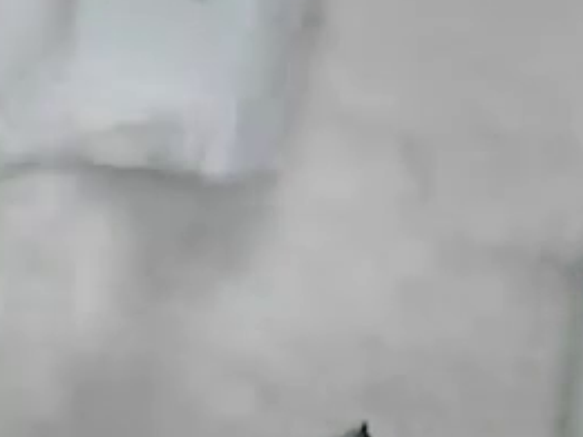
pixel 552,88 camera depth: 16.2 cm.
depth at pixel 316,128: 17.3 cm.
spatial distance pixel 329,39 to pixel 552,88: 3.8 cm.
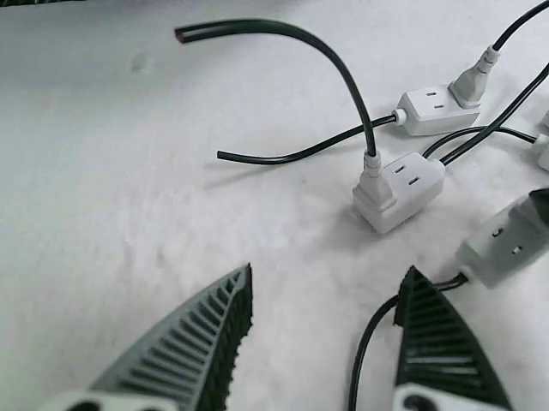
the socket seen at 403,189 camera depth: 21.9 cm.
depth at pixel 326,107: 29.6 cm.
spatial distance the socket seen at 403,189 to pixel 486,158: 7.9 cm.
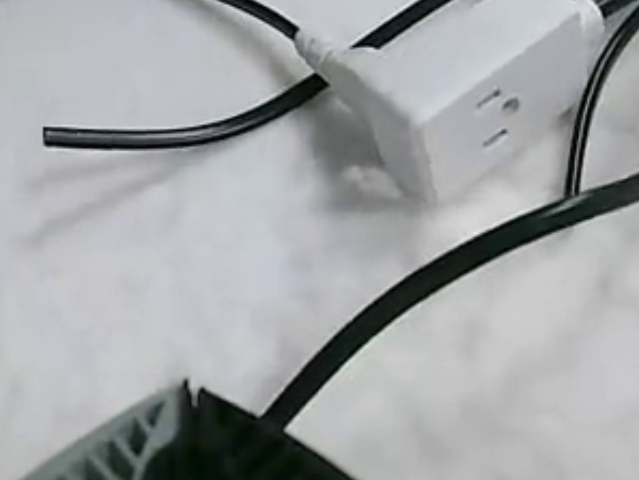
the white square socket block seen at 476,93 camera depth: 20.4 cm.
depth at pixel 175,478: 11.6 cm.
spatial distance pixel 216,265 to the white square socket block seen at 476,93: 7.0 cm.
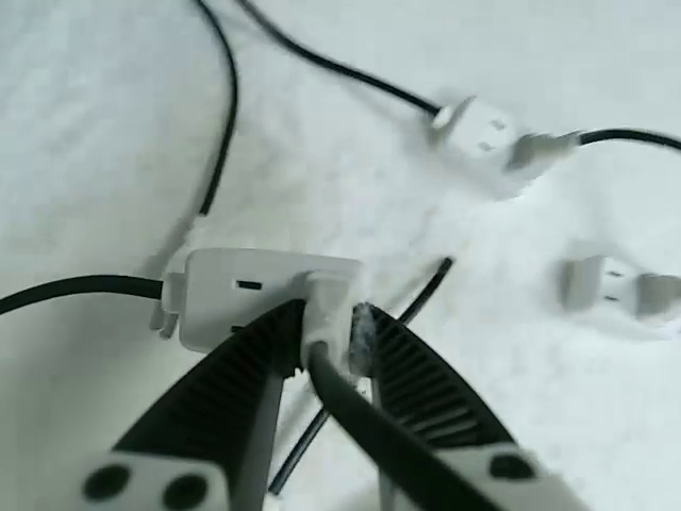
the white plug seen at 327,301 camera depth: 12.4 cm.
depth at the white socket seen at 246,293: 13.7 cm.
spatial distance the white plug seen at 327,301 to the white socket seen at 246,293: 2.7 cm.
